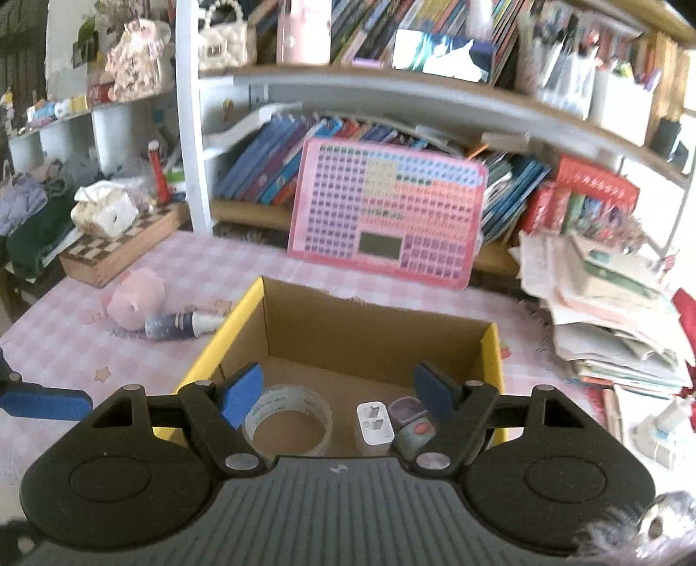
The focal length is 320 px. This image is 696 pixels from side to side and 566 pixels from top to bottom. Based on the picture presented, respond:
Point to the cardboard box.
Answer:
[379,331]

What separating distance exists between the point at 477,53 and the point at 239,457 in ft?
1.733

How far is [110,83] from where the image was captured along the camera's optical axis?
528mm

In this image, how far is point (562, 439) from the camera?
0.053 meters

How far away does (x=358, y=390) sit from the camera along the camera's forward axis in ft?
1.163

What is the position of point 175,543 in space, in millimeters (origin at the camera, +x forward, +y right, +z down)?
(31, -23, 37)

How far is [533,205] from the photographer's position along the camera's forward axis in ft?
1.637

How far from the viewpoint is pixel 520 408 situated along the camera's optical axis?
7.9cm

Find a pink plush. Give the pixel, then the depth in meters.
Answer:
(135, 301), 0.356 meters

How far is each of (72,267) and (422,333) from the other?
0.621m

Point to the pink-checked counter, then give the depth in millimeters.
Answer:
(131, 348), 373 millimeters

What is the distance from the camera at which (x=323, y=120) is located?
533 mm

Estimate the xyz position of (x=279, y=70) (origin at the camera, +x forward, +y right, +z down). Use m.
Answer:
(0.429, -0.093, -0.350)

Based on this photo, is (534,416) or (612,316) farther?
(612,316)

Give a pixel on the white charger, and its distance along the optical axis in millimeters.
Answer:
(374, 420), 268 millimeters

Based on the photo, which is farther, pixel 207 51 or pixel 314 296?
pixel 207 51

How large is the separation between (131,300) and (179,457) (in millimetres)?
385

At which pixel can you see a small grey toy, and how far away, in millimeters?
[413, 425], 274 millimeters

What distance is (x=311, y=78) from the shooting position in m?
0.517

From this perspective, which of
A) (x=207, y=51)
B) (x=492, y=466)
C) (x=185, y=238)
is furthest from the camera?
(x=185, y=238)

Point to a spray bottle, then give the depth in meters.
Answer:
(183, 325), 0.382 meters

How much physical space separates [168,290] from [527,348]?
22.38 inches

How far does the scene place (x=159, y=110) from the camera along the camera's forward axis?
79.5 cm
